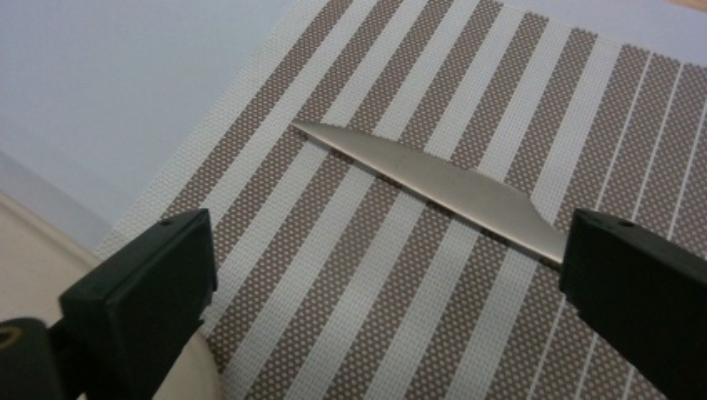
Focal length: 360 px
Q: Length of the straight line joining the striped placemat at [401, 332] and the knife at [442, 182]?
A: 5.9cm
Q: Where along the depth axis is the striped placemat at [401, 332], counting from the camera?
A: 12.3cm
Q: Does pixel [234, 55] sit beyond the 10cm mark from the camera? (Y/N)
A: Y
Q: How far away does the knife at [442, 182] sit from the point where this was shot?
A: 14.2cm
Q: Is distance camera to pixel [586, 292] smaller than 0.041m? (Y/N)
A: N
